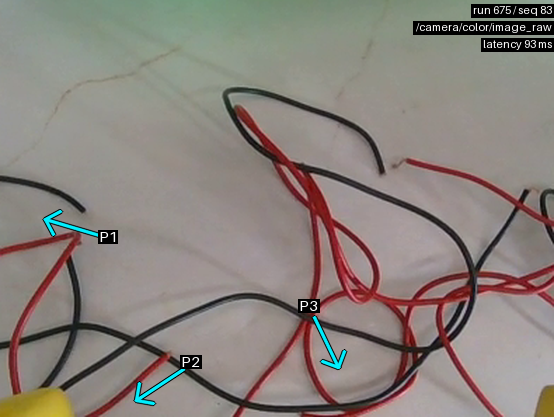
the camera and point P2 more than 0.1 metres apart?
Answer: yes
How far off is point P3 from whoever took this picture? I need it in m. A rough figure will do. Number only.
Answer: 0.29
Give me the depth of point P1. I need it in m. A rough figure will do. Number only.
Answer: 0.29
